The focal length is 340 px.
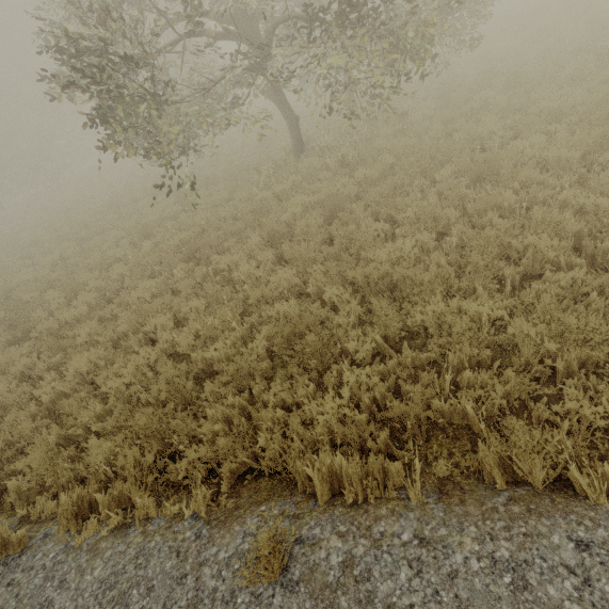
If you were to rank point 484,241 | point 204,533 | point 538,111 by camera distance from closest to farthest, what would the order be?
point 204,533 < point 484,241 < point 538,111

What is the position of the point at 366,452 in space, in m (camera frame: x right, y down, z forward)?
(0.64, 1.54, 3.59)

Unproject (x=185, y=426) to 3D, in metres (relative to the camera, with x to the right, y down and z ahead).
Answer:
(-1.59, 1.62, 4.51)

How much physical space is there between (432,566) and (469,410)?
1467 mm

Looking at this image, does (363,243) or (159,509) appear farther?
(363,243)

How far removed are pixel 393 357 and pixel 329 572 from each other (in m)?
2.51

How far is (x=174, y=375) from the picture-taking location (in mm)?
5059

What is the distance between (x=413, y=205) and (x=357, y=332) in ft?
11.5

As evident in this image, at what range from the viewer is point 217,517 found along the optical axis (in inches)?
131

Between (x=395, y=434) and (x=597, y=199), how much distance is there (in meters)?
4.61

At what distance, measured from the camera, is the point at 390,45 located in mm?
8390

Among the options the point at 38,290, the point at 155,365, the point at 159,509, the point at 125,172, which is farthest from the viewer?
the point at 125,172

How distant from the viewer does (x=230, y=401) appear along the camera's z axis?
4611 millimetres

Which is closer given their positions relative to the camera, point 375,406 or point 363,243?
point 375,406

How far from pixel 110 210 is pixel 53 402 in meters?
11.9

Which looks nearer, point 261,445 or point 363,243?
point 261,445

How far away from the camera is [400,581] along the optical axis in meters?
2.44

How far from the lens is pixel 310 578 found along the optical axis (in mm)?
2610

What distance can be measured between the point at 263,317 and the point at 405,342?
2.48 metres

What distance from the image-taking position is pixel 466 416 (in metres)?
3.65

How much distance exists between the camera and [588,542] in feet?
7.66

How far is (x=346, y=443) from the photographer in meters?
3.69
